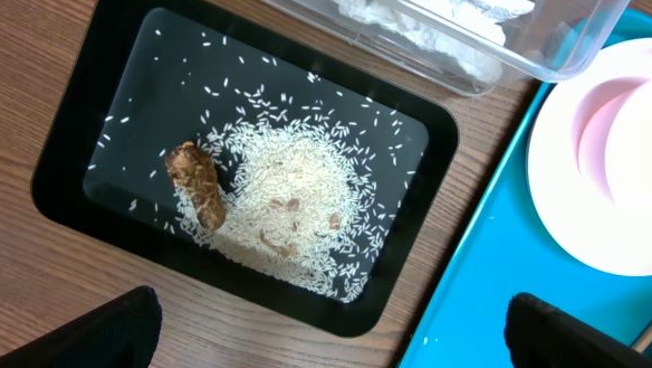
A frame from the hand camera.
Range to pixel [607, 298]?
Approx. 31.0 centimetres.
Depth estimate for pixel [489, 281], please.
Approx. 30.8 centimetres.
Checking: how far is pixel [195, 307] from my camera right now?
Approx. 31.2 centimetres.
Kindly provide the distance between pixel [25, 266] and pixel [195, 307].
Approx. 14.5 centimetres.
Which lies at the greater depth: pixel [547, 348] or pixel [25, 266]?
Pixel [25, 266].
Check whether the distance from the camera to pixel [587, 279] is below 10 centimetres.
No.
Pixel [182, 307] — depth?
Approx. 31.2 centimetres.
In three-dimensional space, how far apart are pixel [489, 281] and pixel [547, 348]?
Approx. 25.3 centimetres.
